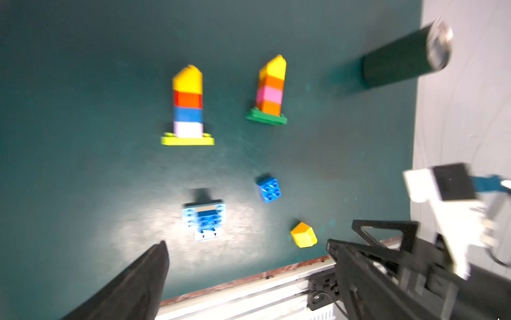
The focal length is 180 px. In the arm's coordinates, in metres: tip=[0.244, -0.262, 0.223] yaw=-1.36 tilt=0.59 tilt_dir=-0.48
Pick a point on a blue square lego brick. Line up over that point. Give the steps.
Blue square lego brick: at (268, 186)
Spot straight below the gripper: (201, 186)
Offset right in the picture ≈ 0.112 m
Offset up in the picture ≈ -0.006 m
Picture right, in the arm's axes = (cos(yaw), sin(yaw)) = (cos(-1.36), sin(-1.36)) = (0.209, -0.978)
Picture up, in the arm's axes = (-sin(yaw), cos(yaw)) = (0.978, 0.209)
Move = offset right × picture right + offset up × picture up = 0.112 × (0.209, -0.978) + (-0.006) × (0.978, 0.209) = (0.018, -0.111) m
Target = tip + move = (0.244, -0.262) + (0.018, -0.111) = (0.262, -0.373) m
Distance to move = √(0.018² + (-0.111)²) = 0.112 m
Lined up before moving (within 0.02 m)? 0.112 ≥ 0.02, so no
